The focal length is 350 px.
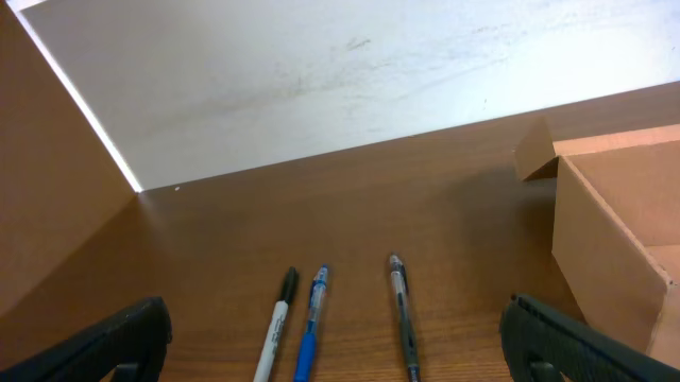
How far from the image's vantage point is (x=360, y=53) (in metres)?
0.549

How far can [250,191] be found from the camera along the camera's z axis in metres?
0.584

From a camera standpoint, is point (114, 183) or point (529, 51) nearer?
point (529, 51)

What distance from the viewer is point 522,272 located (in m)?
0.299

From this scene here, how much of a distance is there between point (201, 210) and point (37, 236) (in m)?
0.240

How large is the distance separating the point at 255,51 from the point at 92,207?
0.409 m

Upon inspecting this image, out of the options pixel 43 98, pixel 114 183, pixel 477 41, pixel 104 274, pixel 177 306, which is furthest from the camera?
pixel 114 183

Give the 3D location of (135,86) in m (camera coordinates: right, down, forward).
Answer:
(-0.368, -0.190, 0.614)

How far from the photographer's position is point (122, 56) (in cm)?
58.8

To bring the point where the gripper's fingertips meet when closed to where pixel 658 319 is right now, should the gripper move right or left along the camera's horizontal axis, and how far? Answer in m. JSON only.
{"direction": "right", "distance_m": 0.149}

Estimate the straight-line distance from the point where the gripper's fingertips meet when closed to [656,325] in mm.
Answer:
167

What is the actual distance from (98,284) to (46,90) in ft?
1.222

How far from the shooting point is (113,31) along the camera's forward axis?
0.567 metres

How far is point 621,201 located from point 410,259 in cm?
18.1

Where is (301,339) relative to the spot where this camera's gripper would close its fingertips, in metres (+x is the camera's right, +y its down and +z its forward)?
(-0.033, 0.094, 0.205)

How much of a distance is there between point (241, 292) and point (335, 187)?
214 millimetres

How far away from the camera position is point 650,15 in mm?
485

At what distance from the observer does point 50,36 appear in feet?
1.912

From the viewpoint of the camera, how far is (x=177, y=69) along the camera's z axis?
1.935 feet

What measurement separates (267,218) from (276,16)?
312 mm

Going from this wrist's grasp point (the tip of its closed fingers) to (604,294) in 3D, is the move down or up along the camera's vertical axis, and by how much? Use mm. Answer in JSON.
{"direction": "down", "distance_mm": 30}

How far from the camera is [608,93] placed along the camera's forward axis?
0.546 meters

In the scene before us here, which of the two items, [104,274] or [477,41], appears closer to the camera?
[104,274]

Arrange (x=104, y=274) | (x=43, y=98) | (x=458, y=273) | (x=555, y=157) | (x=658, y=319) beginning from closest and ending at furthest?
(x=658, y=319), (x=555, y=157), (x=458, y=273), (x=104, y=274), (x=43, y=98)

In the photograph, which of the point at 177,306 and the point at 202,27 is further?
the point at 202,27

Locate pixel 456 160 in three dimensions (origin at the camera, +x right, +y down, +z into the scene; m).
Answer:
(0.166, -0.045, 0.495)

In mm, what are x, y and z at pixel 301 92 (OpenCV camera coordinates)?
(-68, -170, 591)
